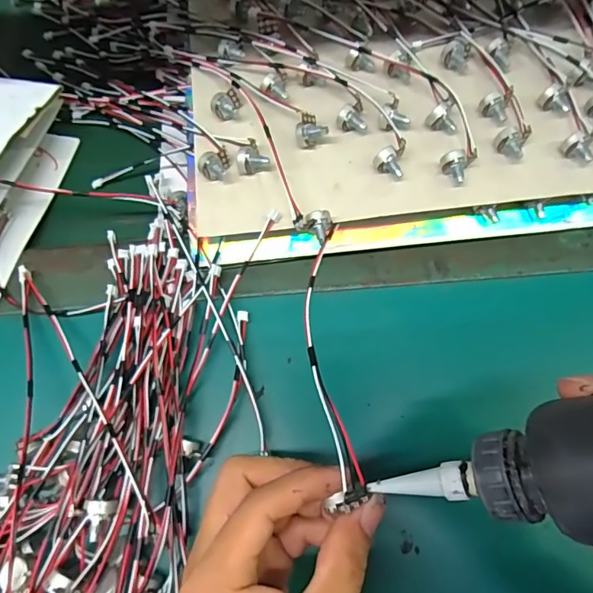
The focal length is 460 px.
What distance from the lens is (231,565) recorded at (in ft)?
0.58

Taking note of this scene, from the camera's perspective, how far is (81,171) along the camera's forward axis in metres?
0.36

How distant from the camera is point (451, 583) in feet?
0.83

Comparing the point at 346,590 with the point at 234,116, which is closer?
the point at 346,590

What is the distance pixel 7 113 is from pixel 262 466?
1.005 feet

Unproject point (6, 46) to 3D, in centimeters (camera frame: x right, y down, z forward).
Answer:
(-25.9, -22.3, 41.1)

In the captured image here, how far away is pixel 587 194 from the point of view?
1.037 ft

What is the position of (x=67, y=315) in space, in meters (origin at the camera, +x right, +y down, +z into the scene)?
(-0.152, 0.012, 0.306)

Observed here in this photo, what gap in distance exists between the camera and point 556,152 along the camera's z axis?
1.014 ft

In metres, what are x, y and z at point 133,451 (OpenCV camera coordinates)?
(-0.094, 0.089, 0.265)

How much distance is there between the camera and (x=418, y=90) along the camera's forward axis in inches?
12.96

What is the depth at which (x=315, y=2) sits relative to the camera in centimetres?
34.5

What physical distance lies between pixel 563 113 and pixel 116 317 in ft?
1.08

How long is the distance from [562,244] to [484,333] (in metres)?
0.09

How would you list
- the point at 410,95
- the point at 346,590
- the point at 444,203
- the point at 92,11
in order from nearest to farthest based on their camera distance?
the point at 346,590
the point at 444,203
the point at 410,95
the point at 92,11

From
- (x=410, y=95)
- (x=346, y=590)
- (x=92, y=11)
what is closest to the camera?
(x=346, y=590)

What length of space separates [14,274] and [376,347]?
0.836ft

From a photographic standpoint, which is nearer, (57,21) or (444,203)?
(444,203)

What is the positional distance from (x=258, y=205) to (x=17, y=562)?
0.24 metres

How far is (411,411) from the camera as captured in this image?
0.947 feet

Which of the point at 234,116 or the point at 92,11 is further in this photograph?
the point at 92,11

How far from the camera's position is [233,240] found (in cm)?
30.9

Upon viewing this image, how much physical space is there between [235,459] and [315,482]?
4.3 centimetres
